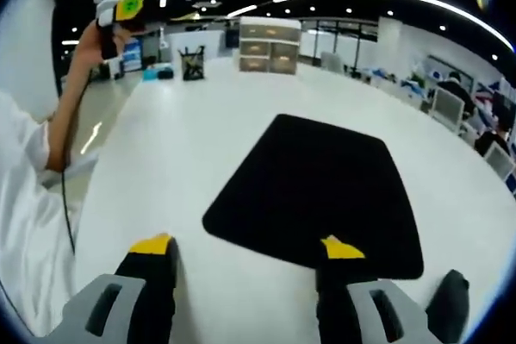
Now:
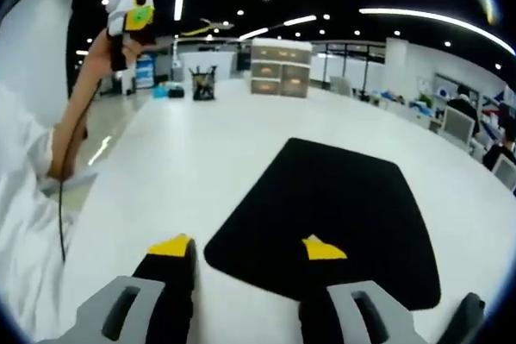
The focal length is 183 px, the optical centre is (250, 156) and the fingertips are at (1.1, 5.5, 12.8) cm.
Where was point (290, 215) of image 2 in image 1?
[282, 189]
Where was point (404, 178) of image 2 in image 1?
[390, 154]
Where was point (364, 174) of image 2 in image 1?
[351, 150]
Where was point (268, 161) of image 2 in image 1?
[257, 137]
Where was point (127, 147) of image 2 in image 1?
[123, 133]
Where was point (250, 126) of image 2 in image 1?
[240, 104]
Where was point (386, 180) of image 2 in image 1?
[372, 156]
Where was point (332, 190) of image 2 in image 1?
[320, 165]
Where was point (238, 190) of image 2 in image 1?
[232, 162]
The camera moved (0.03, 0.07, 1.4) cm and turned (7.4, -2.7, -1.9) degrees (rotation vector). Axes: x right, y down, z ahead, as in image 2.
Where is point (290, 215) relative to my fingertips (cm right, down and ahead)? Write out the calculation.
Match in image 1: (282, 189)
Lens distortion: small
Corrected for the turn = (282, 189) rotated by (-7.4, 2.7, 1.9) degrees = (291, 216)
Parallax in x = 291 − 290 = 1 px, too small to triangulate
Depth by eye ≈ 15.3 cm
Right of the camera ≈ 3.6 cm
Down from the camera ≈ 5.2 cm
Offset = (right, down, depth) − fingertips = (3.6, 5.2, 15.3) − (1.1, 5.5, 12.8) = (2.5, -0.3, 2.5) cm
Between the fingers? no
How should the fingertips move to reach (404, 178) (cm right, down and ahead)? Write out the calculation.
Match in image 1: (390, 154)
Lens distortion: too large to triangulate
Depth by eye ≈ 20.5 cm
Right of the camera ≈ 23.7 cm
Down from the camera ≈ 3.3 cm
Offset = (right, down, depth) − fingertips = (23.7, 3.3, 20.5) − (1.1, 5.5, 12.8) = (22.6, -2.2, 7.7) cm
Between the fingers? no
